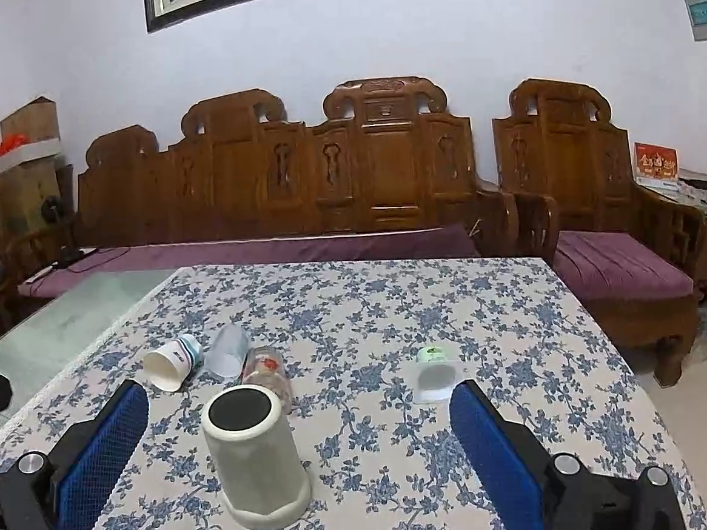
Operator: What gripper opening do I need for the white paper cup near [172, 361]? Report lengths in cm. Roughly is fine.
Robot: 7
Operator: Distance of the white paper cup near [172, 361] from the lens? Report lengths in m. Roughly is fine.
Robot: 0.52
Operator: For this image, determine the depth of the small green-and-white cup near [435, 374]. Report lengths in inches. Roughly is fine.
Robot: 17
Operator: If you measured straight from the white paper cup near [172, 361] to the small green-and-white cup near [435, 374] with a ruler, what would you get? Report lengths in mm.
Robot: 366
